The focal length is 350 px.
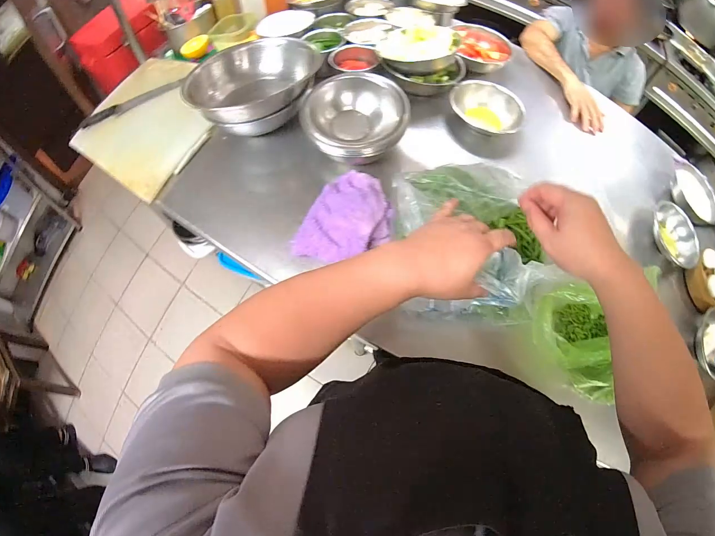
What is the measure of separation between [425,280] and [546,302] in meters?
0.261

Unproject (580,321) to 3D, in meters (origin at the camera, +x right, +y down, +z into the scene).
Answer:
(0.353, 0.081, 0.462)

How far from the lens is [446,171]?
0.498m

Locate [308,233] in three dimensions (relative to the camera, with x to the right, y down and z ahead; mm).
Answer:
(-76, -53, 533)

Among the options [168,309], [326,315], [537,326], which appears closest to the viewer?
[326,315]

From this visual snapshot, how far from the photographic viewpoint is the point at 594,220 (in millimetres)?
278

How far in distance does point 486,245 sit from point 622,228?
46.2 centimetres

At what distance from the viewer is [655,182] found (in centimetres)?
60.1

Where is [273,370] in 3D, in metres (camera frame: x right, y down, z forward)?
(-0.073, 0.086, 0.279)

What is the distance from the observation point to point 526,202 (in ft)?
1.151

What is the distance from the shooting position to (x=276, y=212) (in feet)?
2.233

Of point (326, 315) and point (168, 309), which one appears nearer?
point (326, 315)

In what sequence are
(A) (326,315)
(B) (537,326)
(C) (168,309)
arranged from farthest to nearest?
(C) (168,309) > (B) (537,326) > (A) (326,315)

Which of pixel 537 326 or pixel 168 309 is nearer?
pixel 537 326

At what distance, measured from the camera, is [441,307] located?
419 millimetres

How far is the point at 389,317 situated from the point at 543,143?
0.500 metres

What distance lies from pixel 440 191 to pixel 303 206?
29.2 centimetres

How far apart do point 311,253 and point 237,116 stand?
10.85 inches

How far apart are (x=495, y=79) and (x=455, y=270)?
22.76 inches

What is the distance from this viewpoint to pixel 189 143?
23.65 inches

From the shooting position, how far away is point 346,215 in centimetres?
52.3

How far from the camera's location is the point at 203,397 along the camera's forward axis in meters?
0.212
